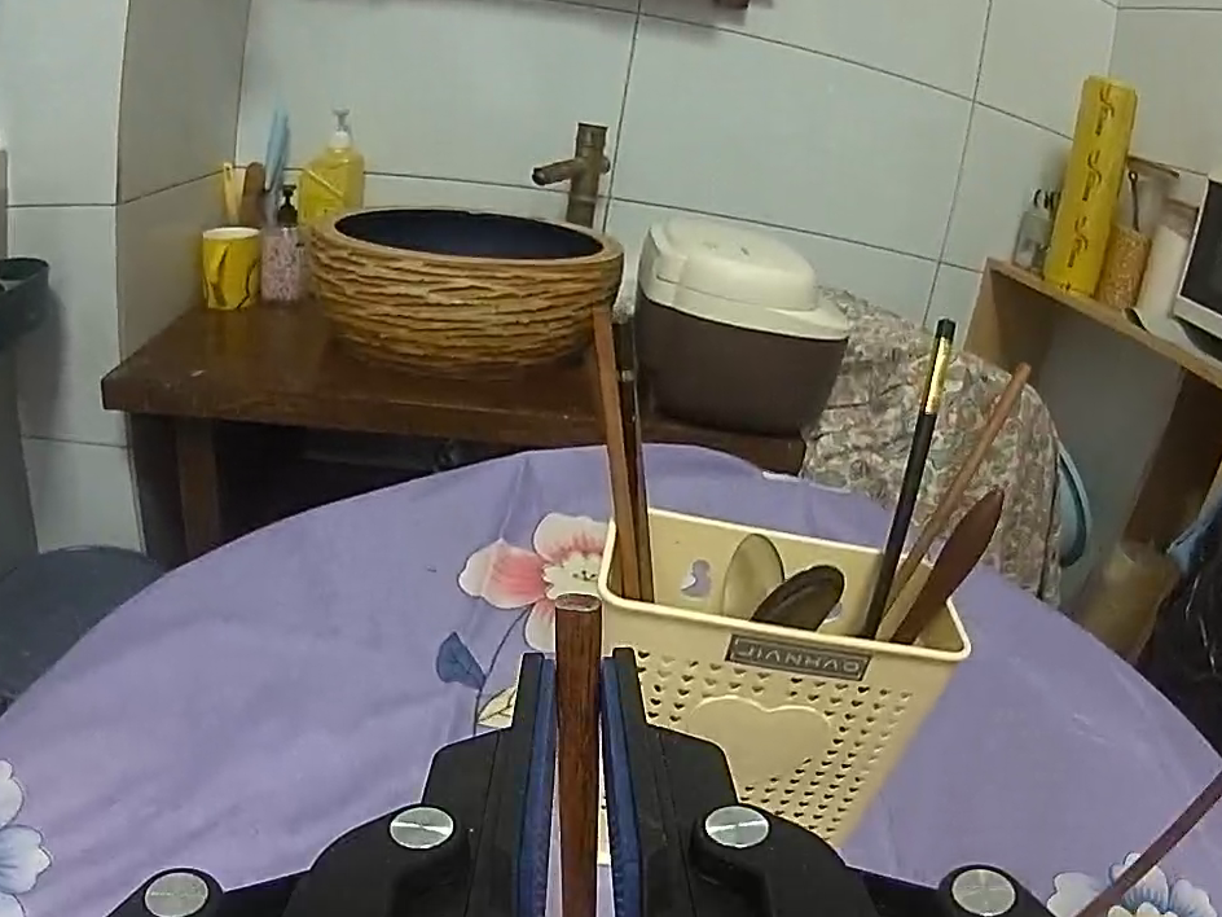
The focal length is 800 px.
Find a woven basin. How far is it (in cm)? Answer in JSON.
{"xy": [467, 285], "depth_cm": 78.3}
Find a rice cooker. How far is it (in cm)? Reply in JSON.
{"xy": [739, 343], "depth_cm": 77.3}
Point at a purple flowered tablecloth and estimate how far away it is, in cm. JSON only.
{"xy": [267, 719], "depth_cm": 37.9}
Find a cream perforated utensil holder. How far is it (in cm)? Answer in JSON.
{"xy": [804, 706], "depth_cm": 28.0}
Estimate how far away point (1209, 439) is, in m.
0.947
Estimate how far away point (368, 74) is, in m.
1.050
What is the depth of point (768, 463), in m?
0.844
